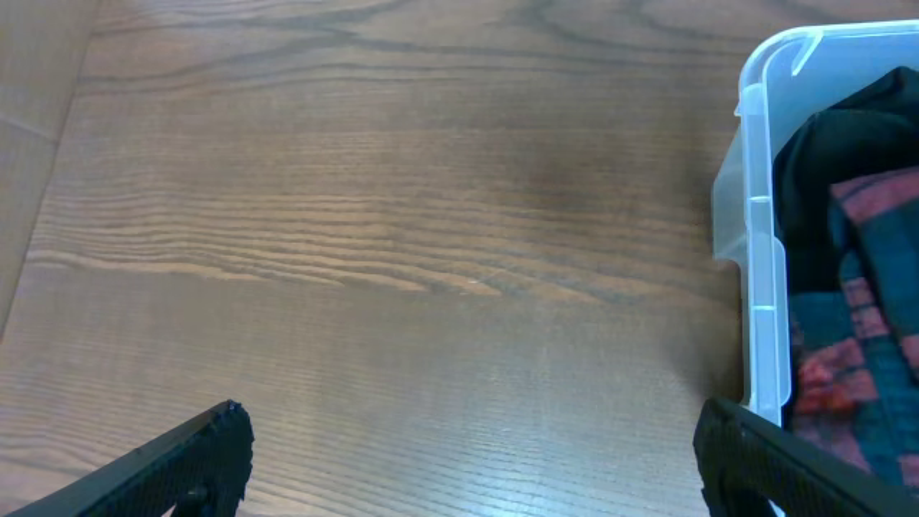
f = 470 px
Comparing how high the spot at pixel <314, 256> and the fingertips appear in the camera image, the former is higher.
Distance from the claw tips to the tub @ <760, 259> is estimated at 7.0 in.
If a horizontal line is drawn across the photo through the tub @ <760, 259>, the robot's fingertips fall below it.
